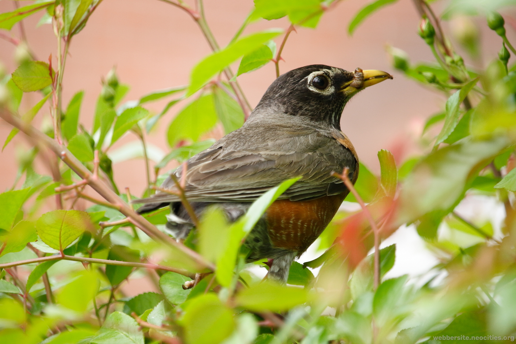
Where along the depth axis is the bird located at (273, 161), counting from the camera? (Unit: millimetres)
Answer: 284 mm
